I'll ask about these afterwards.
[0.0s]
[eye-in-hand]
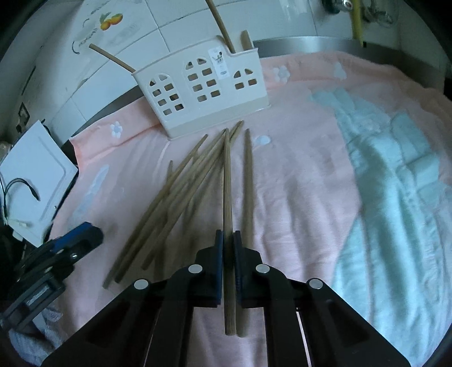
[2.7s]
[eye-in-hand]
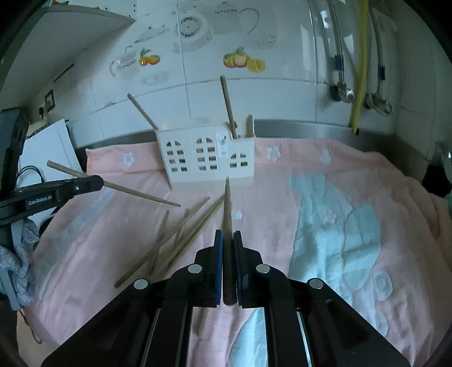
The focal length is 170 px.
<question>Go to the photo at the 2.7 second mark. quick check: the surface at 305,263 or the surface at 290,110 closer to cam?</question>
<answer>The surface at 305,263</answer>
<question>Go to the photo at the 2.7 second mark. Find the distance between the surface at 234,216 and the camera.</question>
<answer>About 30.4 centimetres</answer>
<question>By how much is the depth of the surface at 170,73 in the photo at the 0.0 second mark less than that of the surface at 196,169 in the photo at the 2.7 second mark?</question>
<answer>14.6 centimetres</answer>
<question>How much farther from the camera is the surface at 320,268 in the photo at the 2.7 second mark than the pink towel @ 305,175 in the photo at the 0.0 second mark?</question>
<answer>3.0 centimetres</answer>
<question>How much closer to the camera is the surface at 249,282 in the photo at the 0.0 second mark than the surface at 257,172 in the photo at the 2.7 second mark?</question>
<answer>34.3 centimetres</answer>
